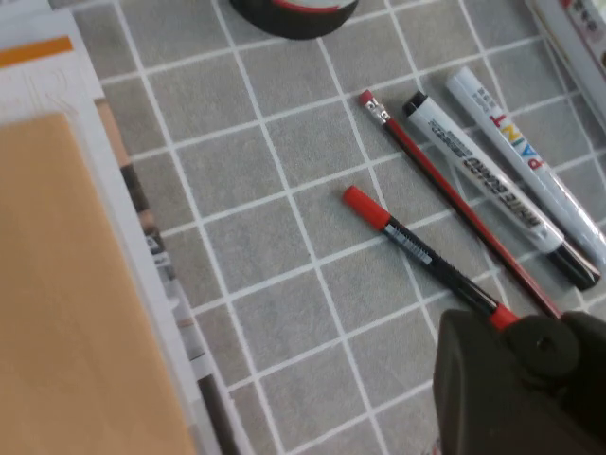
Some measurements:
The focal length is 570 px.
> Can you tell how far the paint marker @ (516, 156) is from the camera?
Approximately 12.6 in
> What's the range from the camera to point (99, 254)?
Approximately 9.2 in
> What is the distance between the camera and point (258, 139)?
Approximately 11.4 in
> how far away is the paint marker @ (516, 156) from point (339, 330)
Approximately 5.5 in
